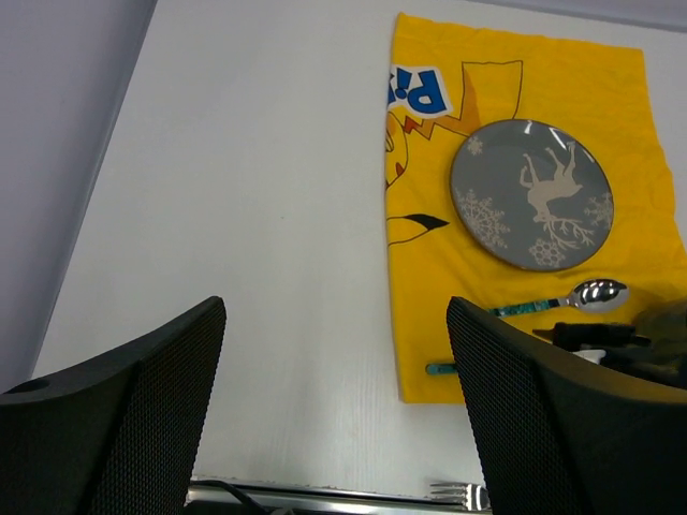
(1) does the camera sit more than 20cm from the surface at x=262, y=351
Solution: Yes
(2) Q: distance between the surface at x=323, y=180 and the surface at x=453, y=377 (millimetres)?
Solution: 278mm
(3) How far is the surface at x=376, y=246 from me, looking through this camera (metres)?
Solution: 0.505m
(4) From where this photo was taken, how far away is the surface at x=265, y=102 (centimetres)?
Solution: 56.0cm
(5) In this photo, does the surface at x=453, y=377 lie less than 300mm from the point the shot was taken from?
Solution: No
